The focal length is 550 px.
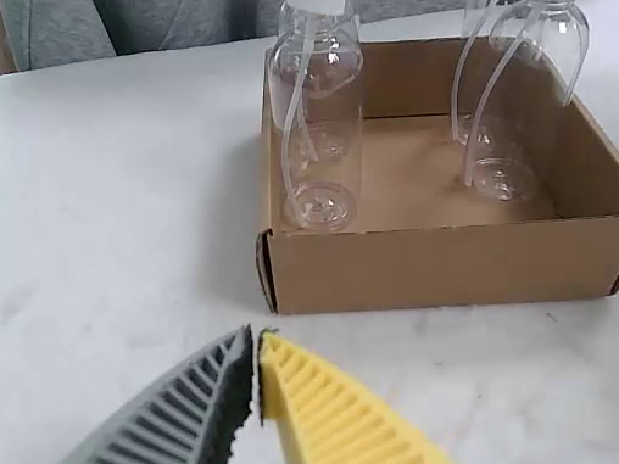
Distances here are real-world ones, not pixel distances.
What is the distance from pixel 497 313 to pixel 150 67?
371 mm

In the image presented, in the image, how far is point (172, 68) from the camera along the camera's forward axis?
490 mm

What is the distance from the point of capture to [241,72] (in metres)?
0.478

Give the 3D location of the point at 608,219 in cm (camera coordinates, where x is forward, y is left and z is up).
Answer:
(24.1, -12.8, 0.5)

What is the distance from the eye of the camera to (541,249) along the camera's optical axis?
0.252 metres

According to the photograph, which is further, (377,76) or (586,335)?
(377,76)

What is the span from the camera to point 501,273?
0.261m

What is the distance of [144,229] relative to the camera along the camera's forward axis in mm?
338

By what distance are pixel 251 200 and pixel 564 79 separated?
19.0cm

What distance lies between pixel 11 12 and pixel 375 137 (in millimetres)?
347

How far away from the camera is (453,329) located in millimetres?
268

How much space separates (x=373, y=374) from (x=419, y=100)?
0.729 feet

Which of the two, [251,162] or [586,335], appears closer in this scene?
[586,335]

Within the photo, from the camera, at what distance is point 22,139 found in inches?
16.50

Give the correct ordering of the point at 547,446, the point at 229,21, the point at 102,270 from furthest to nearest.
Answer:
1. the point at 229,21
2. the point at 102,270
3. the point at 547,446

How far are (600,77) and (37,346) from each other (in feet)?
1.398

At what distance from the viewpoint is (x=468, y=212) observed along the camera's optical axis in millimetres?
337

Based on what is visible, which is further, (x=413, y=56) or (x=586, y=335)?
(x=413, y=56)

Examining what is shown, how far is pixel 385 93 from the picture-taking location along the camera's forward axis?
1.289 feet

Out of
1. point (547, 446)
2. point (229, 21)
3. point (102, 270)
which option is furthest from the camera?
point (229, 21)

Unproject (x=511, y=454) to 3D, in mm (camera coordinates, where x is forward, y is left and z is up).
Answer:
(226, -81, -90)

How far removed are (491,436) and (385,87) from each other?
245mm

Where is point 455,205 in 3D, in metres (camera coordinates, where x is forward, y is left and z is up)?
(0.343, -0.090, 0.017)
